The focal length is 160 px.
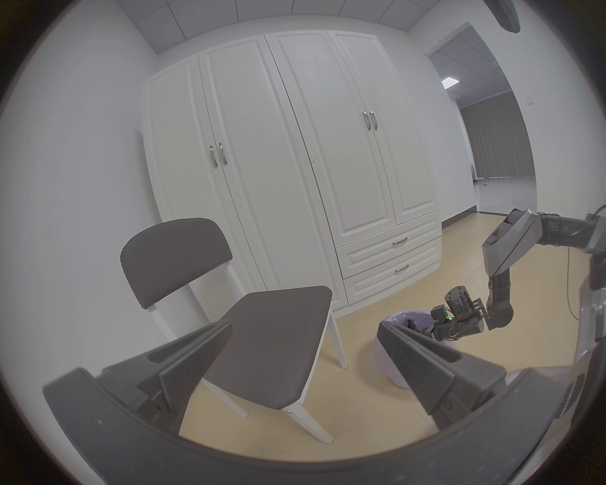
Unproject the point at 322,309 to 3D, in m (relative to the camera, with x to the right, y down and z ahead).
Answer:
(0.054, 0.179, 0.425)

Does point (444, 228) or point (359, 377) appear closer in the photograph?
point (359, 377)

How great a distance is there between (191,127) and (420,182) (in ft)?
4.28

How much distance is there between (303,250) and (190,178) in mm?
655

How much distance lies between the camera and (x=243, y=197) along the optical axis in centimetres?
71.3

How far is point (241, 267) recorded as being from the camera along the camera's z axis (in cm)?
78.0

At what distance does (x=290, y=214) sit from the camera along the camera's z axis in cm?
76.4

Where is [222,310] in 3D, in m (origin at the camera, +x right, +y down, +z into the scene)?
(-0.441, 0.365, 0.804)

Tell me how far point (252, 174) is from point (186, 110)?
518 mm

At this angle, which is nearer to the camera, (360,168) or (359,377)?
(359,377)

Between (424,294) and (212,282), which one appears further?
(424,294)

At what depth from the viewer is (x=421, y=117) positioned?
4.053 feet

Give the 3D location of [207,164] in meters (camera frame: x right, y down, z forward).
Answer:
(-0.445, -0.369, 0.651)

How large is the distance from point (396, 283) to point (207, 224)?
1087 millimetres

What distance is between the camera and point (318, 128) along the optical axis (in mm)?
693

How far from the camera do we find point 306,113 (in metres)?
0.67

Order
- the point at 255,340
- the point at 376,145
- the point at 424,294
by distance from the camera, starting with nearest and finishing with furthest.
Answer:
the point at 255,340 → the point at 376,145 → the point at 424,294

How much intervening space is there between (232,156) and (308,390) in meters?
1.09

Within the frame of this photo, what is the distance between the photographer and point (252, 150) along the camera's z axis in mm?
673

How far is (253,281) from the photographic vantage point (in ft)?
2.64

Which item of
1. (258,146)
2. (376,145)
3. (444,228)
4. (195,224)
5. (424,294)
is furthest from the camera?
(444,228)

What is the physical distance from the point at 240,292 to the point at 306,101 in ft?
3.12

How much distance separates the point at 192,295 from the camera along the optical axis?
0.95 meters
